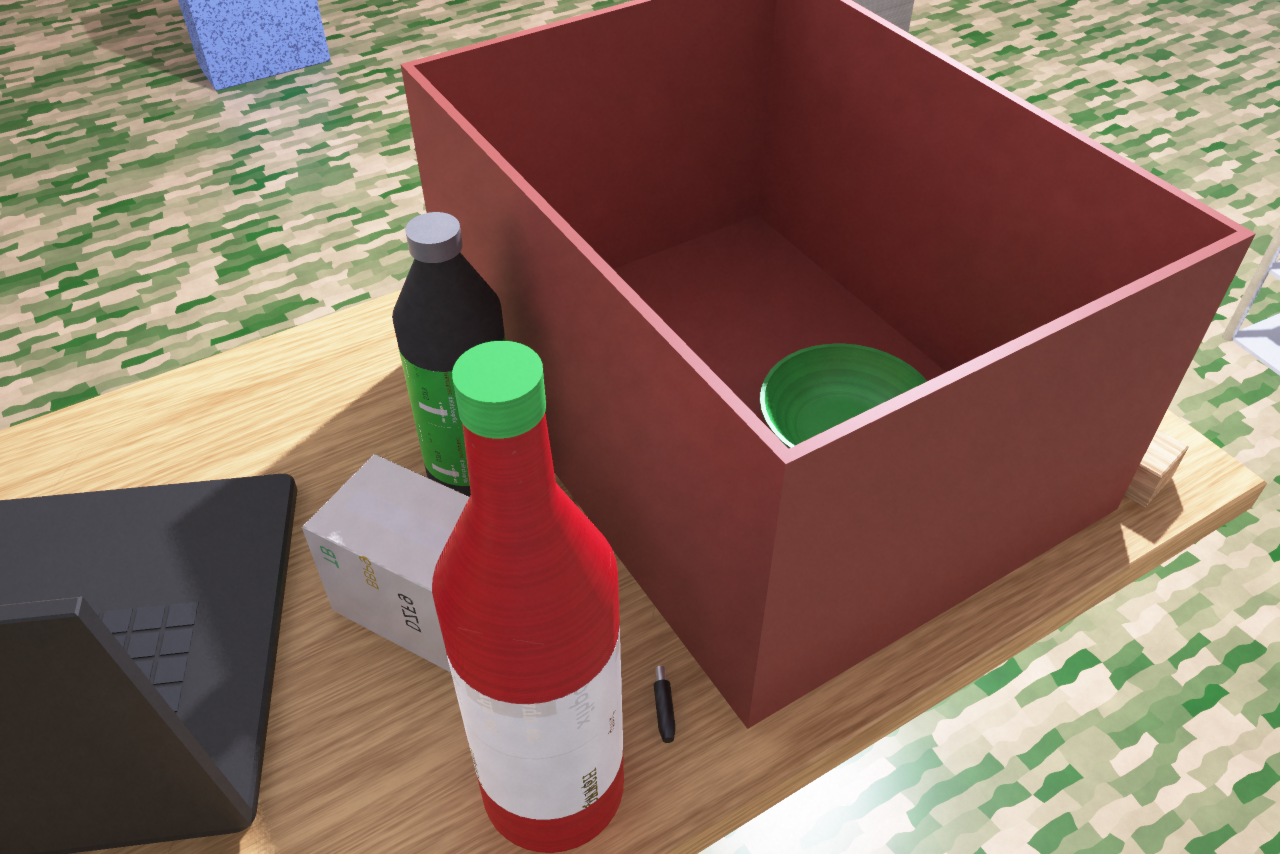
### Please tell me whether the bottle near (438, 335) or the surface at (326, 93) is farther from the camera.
the surface at (326, 93)

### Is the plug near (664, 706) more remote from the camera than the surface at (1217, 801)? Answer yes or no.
no

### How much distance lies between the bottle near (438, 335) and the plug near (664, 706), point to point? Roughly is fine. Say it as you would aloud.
twenty-four centimetres

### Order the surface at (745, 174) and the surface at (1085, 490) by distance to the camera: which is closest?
the surface at (1085, 490)

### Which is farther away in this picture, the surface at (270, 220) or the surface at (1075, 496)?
the surface at (270, 220)

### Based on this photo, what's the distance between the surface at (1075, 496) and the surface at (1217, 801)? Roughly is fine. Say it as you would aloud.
ninety-four centimetres

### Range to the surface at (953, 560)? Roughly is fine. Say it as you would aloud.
sixty centimetres

